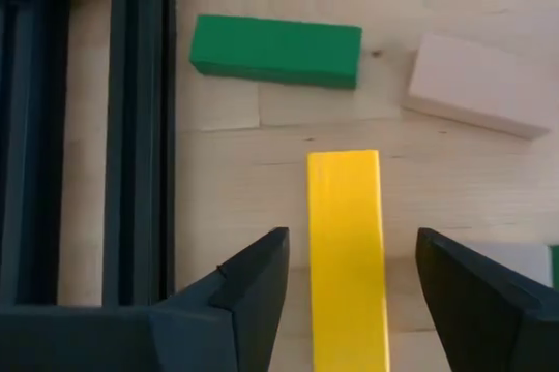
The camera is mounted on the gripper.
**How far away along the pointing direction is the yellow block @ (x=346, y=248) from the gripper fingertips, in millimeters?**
26mm

